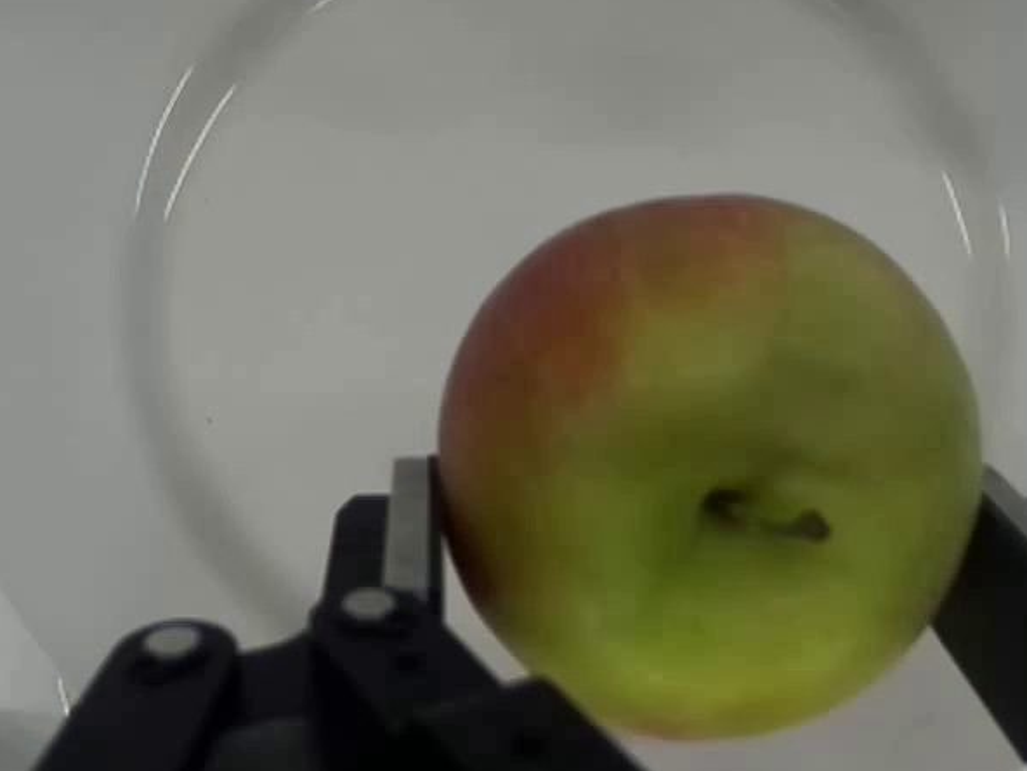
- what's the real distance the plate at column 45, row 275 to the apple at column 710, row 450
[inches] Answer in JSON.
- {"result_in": 6.4}
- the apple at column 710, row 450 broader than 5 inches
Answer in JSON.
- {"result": false}
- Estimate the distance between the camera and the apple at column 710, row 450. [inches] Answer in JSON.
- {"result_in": 5.2}
